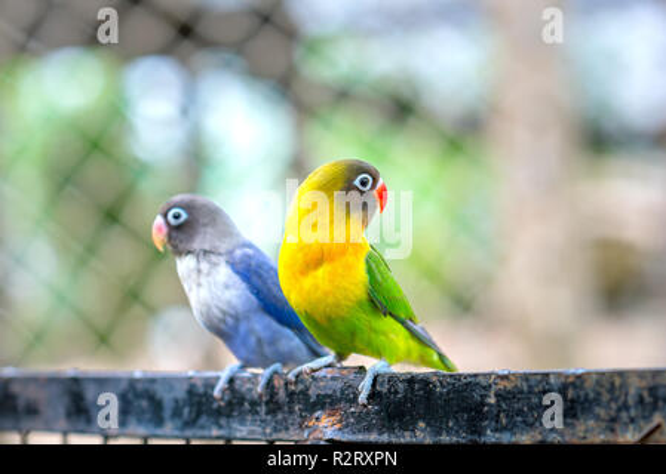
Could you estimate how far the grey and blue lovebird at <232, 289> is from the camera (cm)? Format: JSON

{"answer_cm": 59.3}

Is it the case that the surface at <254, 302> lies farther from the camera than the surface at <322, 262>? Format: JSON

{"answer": true}

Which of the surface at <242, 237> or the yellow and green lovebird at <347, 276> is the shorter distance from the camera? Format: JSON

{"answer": "yellow and green lovebird at <347, 276>"}

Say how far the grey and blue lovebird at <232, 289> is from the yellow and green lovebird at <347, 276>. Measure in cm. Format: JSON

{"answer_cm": 10.3}

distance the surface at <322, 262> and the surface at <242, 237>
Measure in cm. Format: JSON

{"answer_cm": 12.3}

